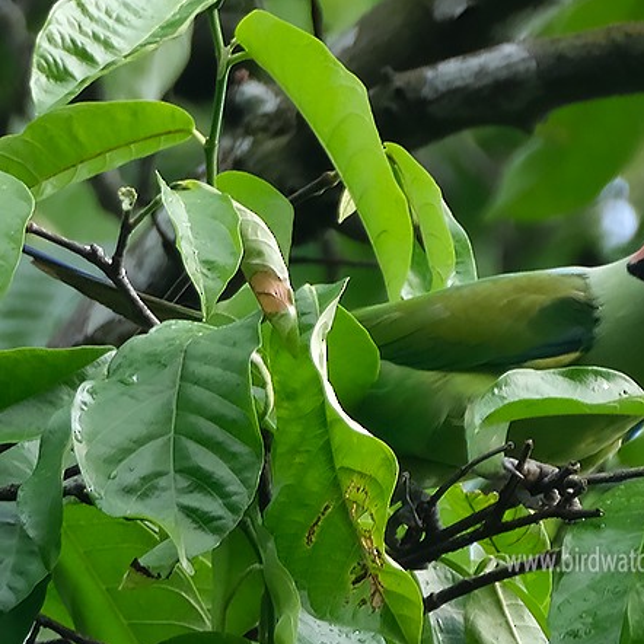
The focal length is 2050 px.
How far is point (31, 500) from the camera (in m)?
0.572
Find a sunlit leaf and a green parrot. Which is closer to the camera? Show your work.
Sunlit leaf: at (337, 133), depth ~ 65.6 cm
Green parrot: at (566, 331), depth ~ 81.2 cm
Compare the depths: 65.6 < 81.2
Answer: sunlit leaf
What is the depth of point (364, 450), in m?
0.566
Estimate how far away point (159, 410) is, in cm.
56.0
